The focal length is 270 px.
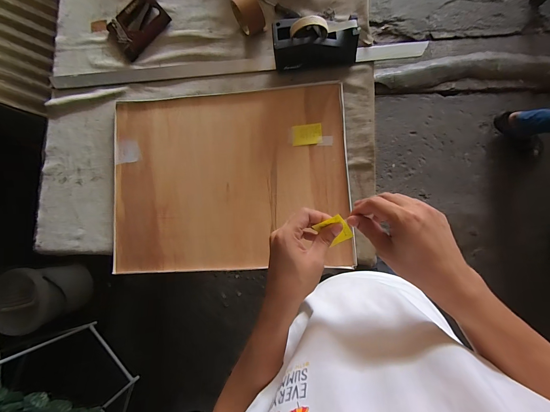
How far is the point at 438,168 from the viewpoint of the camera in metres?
1.366

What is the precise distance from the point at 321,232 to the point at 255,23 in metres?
0.616

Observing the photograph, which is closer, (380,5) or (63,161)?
(63,161)

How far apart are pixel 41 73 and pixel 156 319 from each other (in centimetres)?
125.5

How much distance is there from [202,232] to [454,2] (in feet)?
6.020

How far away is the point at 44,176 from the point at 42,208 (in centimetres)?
8.9

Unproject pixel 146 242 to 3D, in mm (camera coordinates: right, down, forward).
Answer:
(-328, 95, 686)

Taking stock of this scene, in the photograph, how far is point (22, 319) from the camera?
1.177 m

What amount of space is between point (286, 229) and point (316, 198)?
0.355 m

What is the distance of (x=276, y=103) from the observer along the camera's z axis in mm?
690

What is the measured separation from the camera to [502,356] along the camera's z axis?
28.0 centimetres

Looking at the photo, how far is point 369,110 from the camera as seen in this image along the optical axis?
68.2cm

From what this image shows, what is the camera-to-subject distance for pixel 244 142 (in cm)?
68.0

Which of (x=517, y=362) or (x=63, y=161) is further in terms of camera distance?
(x=63, y=161)

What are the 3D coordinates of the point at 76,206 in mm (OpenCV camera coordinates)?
(-538, 1, 728)

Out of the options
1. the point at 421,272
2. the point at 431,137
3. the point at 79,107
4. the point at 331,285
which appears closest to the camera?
the point at 421,272

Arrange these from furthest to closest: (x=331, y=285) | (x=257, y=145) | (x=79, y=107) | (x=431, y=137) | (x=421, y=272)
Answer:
1. (x=431, y=137)
2. (x=79, y=107)
3. (x=257, y=145)
4. (x=331, y=285)
5. (x=421, y=272)

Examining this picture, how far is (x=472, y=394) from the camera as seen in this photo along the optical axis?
0.216 meters

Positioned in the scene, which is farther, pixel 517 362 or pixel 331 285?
pixel 331 285

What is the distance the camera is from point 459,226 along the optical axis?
1.288m

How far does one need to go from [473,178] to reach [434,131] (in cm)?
30.7

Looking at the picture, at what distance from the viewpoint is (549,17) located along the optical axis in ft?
4.692

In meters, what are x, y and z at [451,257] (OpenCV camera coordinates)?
(0.181, 0.053, 0.274)
